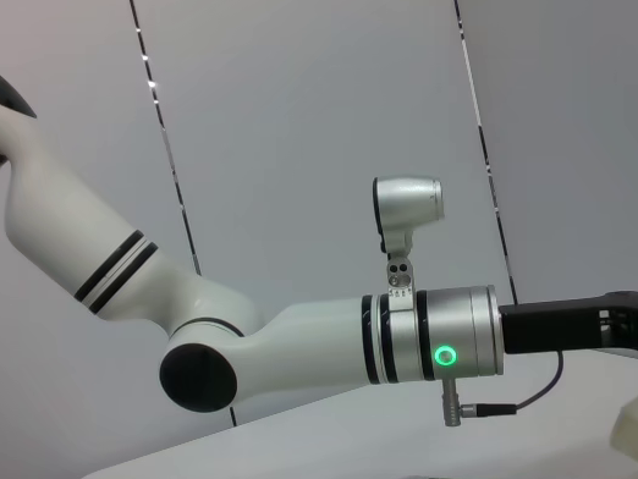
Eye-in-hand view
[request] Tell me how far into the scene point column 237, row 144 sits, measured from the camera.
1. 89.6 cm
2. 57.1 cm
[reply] 1
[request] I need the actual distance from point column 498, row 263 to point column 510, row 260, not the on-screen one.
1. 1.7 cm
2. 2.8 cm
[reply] 1
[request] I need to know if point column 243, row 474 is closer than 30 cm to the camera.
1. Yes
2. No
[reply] 2
